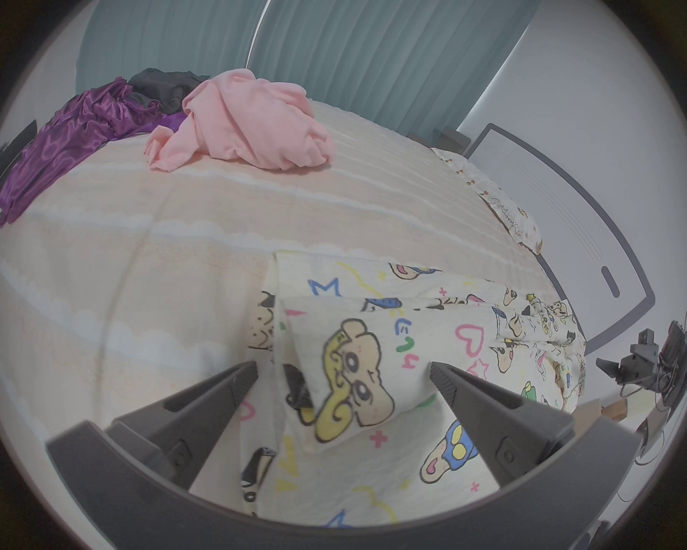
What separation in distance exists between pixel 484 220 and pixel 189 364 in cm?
63.3

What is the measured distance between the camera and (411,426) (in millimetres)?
70

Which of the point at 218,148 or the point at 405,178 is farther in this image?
the point at 405,178

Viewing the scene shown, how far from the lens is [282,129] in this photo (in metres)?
0.146

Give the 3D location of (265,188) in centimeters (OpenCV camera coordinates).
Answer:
(-7.0, -7.9, 15.3)

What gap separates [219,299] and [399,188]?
287 mm

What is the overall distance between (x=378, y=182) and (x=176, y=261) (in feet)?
0.851

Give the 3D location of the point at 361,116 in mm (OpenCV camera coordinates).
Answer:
(141, -1162, 1094)

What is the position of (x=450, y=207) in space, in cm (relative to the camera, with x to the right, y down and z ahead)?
(22.7, -14.3, 34.2)

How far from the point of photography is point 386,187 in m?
0.253

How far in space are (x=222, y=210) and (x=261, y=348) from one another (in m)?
0.106

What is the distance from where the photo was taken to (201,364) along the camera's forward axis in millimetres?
66

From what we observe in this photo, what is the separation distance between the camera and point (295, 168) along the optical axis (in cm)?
19.3

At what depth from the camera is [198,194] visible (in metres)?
0.121

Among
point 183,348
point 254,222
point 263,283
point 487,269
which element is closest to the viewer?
point 183,348

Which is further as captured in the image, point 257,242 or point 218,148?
point 218,148

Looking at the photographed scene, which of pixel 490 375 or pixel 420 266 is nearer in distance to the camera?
pixel 490 375

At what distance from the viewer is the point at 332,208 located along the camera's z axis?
16.9 centimetres

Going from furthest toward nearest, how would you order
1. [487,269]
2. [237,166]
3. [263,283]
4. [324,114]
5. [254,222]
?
[324,114] > [487,269] > [237,166] > [254,222] > [263,283]

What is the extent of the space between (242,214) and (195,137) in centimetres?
11.8

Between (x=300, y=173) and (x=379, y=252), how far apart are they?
12.7 centimetres

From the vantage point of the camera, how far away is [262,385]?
0.234ft

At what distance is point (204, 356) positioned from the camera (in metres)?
0.069
